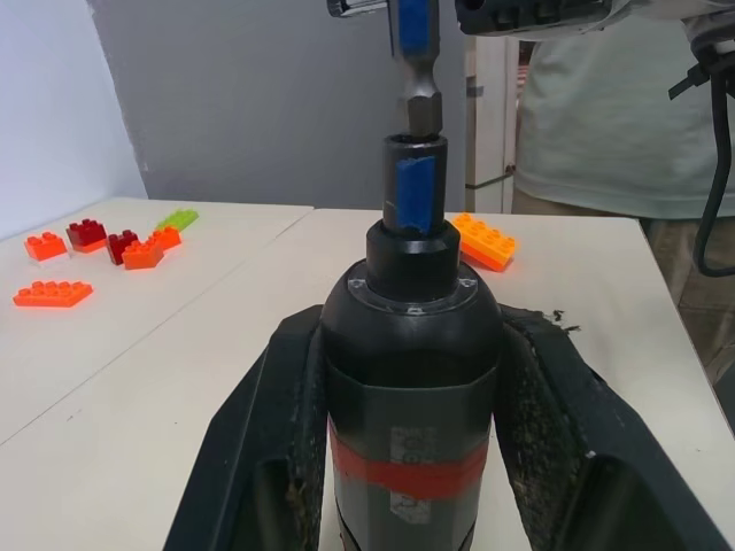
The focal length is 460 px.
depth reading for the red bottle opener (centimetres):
not found
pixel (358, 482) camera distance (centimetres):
8.7
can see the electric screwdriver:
yes
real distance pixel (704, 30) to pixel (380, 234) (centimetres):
23.9
